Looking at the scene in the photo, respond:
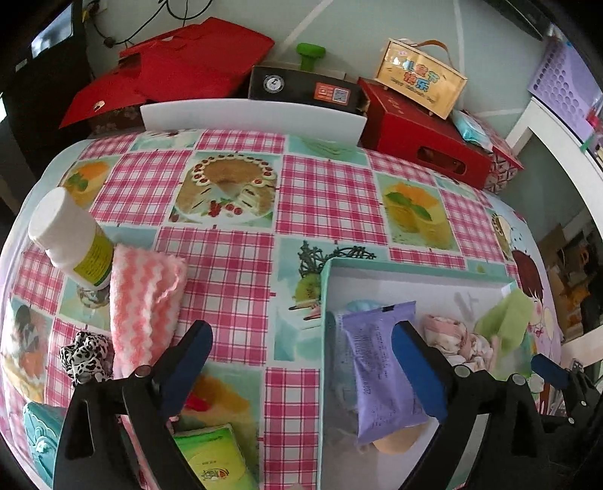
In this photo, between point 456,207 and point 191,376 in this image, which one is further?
point 456,207

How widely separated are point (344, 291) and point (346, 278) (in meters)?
0.012

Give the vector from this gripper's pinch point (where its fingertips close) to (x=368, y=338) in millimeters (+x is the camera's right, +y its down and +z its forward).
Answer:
(47, 20, 19)

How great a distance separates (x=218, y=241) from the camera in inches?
8.12

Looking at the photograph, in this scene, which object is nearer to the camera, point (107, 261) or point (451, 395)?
point (451, 395)

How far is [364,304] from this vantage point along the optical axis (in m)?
0.182

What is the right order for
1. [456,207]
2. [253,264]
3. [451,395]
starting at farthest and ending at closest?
1. [456,207]
2. [253,264]
3. [451,395]

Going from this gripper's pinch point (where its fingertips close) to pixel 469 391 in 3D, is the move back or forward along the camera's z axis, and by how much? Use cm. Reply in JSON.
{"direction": "back", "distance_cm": 7.6}

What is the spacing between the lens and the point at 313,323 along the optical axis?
0.184 meters

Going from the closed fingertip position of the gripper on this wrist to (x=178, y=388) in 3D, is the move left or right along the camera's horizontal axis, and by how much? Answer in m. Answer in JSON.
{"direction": "left", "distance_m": 0.047}

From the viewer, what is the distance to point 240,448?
0.415 ft

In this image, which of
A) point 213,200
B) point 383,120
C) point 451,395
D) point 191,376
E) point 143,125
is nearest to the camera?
point 451,395

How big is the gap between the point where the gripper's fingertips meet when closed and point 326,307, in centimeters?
6.2

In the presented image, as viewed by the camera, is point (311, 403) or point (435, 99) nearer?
point (311, 403)

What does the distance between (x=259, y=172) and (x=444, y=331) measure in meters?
0.254

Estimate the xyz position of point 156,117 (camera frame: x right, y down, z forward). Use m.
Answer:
(-0.251, -0.249, 0.290)

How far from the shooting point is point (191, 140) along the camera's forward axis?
26.4cm

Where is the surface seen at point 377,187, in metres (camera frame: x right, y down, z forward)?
(0.097, -0.091, 0.274)

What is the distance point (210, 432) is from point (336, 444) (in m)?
0.094

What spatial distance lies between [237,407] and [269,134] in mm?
322

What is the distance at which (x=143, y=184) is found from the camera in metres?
0.223

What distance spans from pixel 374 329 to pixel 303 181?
18.2cm

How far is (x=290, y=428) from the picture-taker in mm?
141

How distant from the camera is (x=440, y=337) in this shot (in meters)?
0.168

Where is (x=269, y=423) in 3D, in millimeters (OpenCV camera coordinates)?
(-23, 123, 140)

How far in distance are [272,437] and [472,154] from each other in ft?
1.960

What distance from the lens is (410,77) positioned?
352mm
